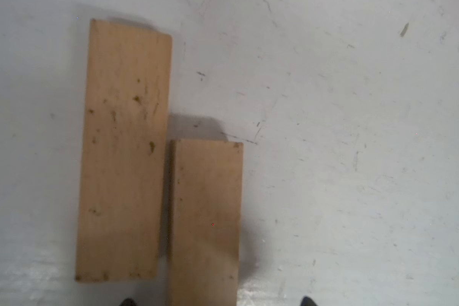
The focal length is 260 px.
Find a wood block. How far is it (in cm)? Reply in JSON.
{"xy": [129, 53], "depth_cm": 7.8}
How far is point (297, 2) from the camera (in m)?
0.111
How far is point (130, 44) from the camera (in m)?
0.078
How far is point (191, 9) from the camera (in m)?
0.098
